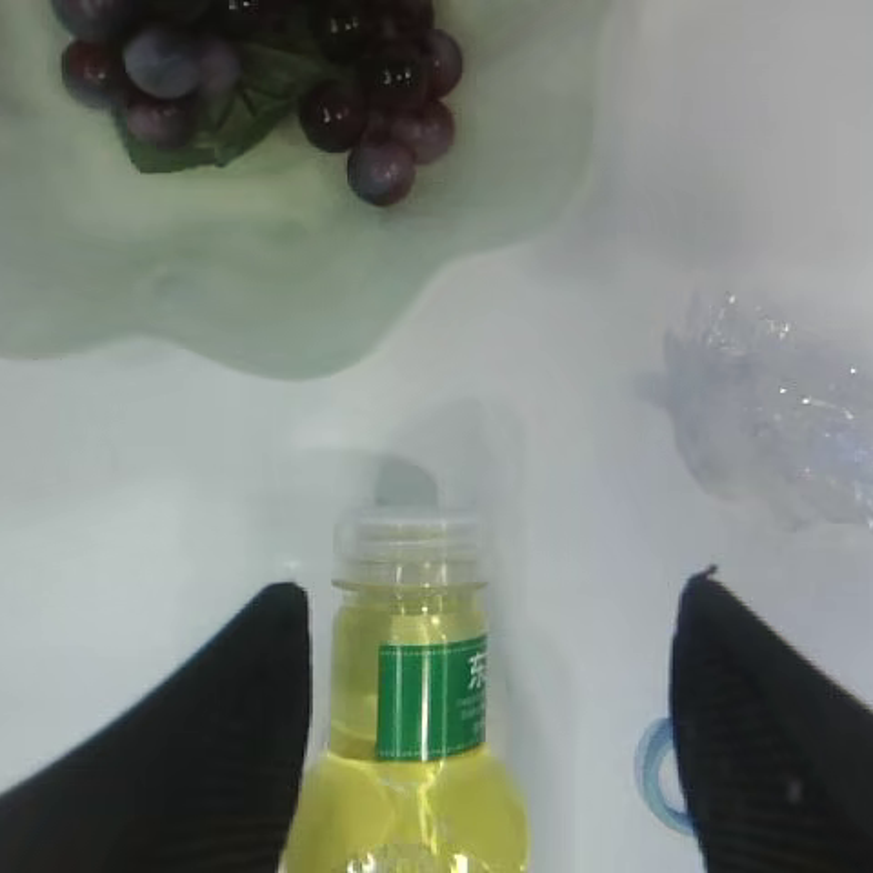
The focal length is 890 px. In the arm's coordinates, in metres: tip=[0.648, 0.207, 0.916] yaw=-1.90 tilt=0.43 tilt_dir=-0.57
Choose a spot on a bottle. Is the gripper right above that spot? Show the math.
Bottle: pixel (410, 792)
Spot straight below the gripper: (445, 557)
Offset right in the image ≈ -0.009 m
Offset up in the image ≈ -0.052 m
Image right, in the arm's axes = (cos(yaw), sin(yaw)) = (cos(-1.90), sin(-1.90)) = (-0.323, -0.946)
Image up, in the arm's axes = (-sin(yaw), cos(yaw)) = (0.946, -0.323)
Move = offset right · image right + offset up · image up = -0.009 · (-0.323, -0.946) + (-0.052) · (0.946, -0.323) = (-0.046, 0.025) m
New position = tip + move = (0.648, 0.207) + (-0.046, 0.025) = (0.602, 0.232) m
Distance to move = √((-0.046)² + 0.025²) = 0.052 m
Lined up (within 0.02 m)? 0.052 ≥ 0.02, so no
